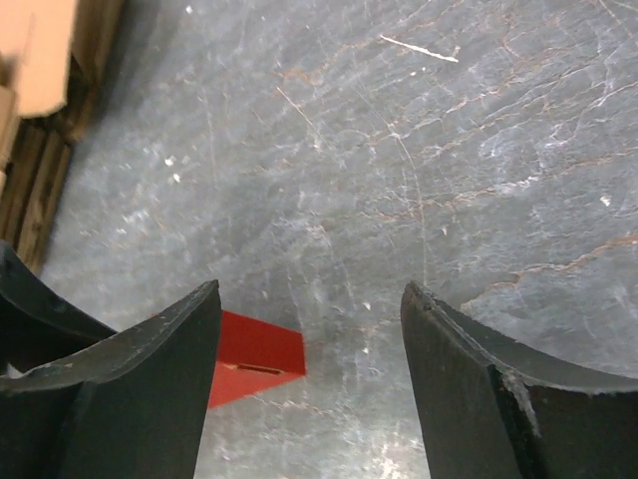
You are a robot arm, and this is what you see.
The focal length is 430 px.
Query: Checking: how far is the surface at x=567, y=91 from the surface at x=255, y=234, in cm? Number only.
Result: 20
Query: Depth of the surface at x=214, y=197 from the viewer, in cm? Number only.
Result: 34
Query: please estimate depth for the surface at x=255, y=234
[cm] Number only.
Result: 30
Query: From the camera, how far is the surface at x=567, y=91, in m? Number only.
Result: 0.22
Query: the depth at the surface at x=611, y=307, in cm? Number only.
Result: 18
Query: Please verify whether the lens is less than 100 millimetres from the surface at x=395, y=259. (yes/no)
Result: No.
